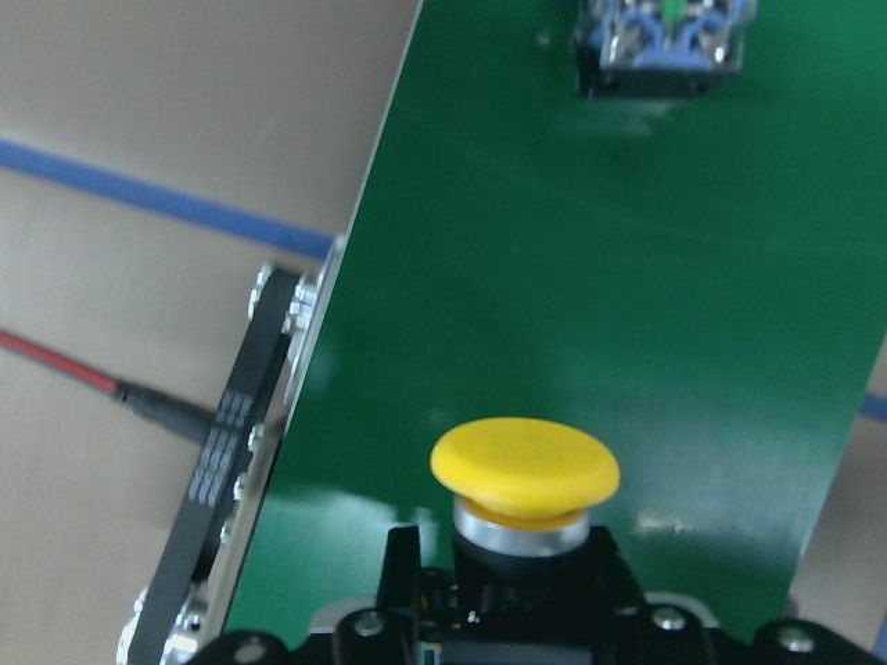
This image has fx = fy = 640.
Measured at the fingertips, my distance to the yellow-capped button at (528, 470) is 0.057 m.
